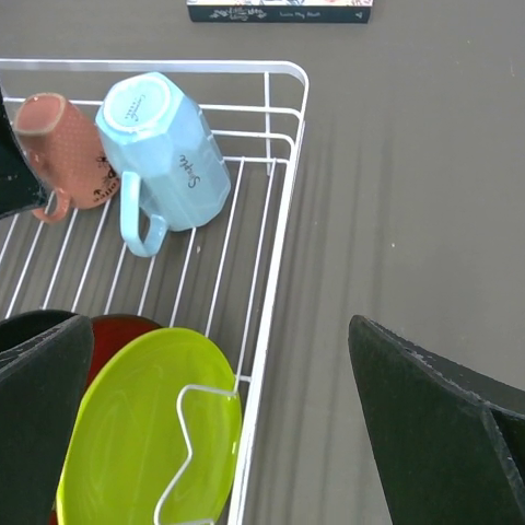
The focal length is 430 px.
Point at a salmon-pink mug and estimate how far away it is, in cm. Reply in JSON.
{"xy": [59, 139], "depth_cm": 33.0}
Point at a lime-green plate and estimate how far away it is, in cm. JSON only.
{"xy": [127, 451], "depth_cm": 23.4}
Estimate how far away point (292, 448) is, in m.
0.320
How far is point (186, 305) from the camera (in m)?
0.371
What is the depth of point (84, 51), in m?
0.497
